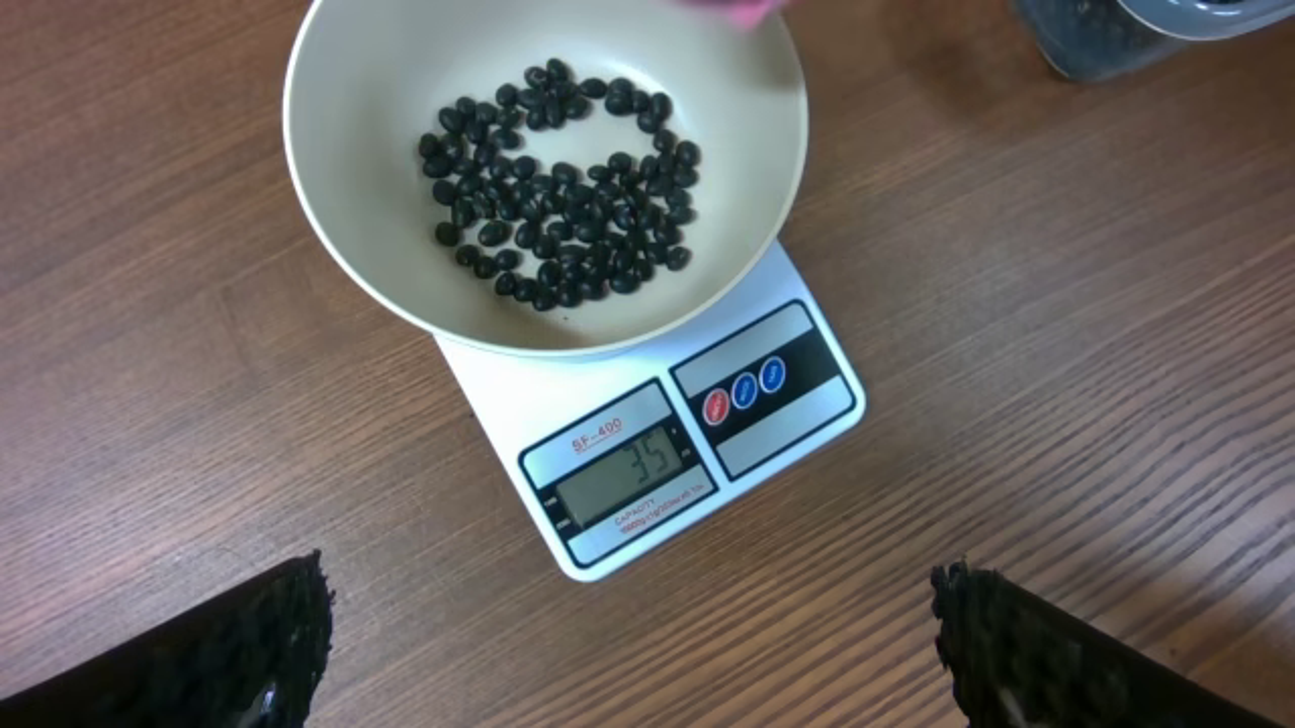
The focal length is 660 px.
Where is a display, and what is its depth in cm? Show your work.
Position in the image: (632, 468)
Edge pixels: (567, 506), (672, 445)
Size in the image = √((672 − 567)² + (506 − 445)²) = 121 px
Physical size ≈ 5.1 cm
Depth = focal length × physical size ÷ size in the image = 660 × 5.1 ÷ 121 = 27.8 cm
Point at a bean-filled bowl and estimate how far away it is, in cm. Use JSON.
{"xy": [547, 148], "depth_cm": 27.6}
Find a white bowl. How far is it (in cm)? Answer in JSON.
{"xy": [393, 57], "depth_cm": 24.7}
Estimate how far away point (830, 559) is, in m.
0.30
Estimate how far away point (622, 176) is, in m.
0.28
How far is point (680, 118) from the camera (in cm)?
28.1
